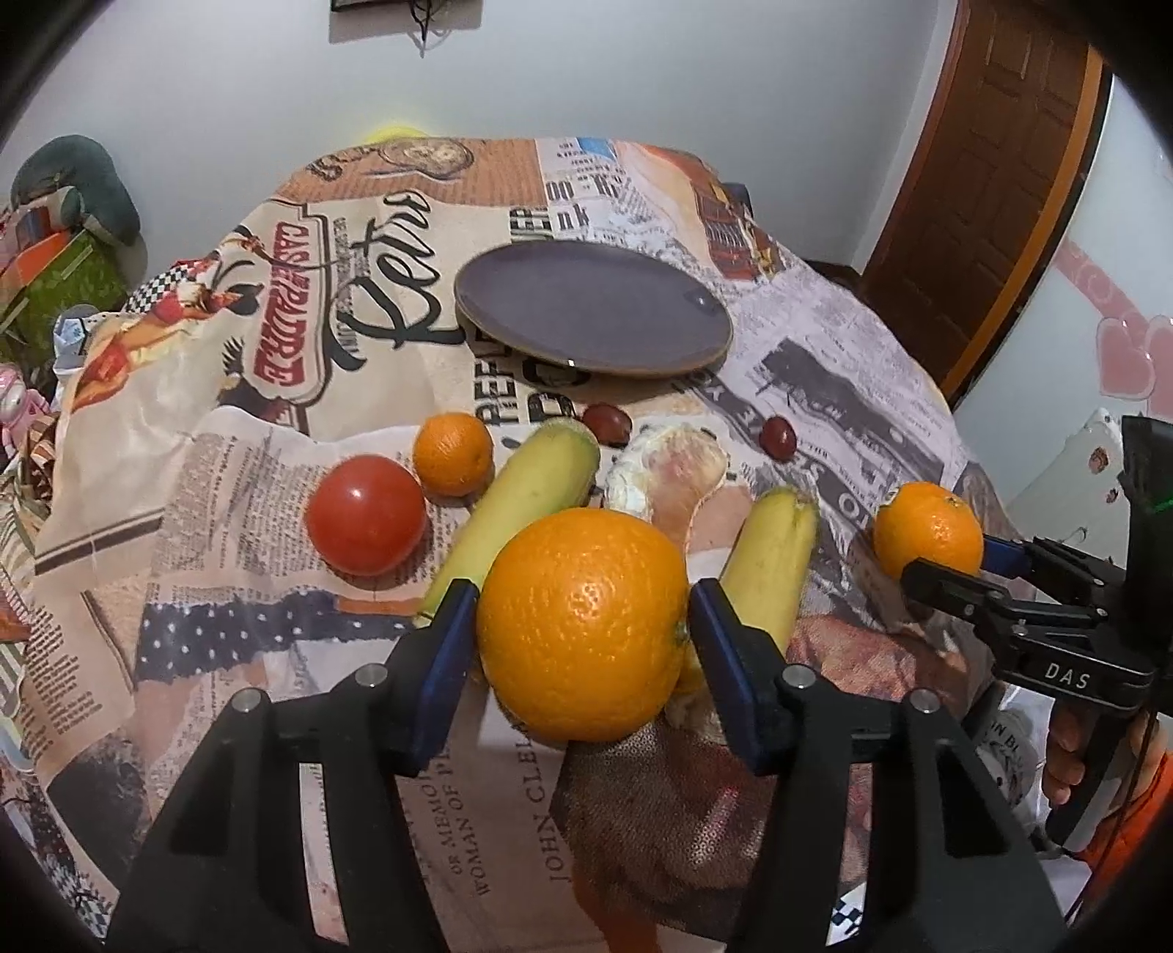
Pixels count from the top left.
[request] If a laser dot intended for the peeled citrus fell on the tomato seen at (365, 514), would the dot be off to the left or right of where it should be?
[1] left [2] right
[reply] 1
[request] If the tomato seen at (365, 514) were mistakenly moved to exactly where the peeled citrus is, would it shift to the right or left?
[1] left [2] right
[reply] 2
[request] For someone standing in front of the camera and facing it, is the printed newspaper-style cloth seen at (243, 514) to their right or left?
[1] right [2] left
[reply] 1
